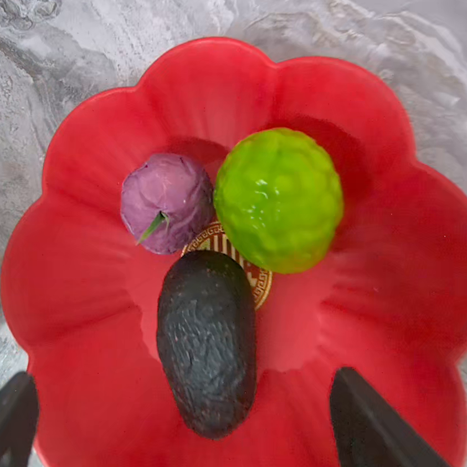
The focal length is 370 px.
**Question:** What would you say the width of the dark avocado at column 207, row 352 is?
**Answer:** 50mm, roughly.

**Question:** The red fruit bowl at column 388, row 311 is how far from the camera?
**Answer:** 195mm or so.

**Question:** Any idea how wide the purple fruit at column 167, row 193 is?
**Answer:** Roughly 54mm.

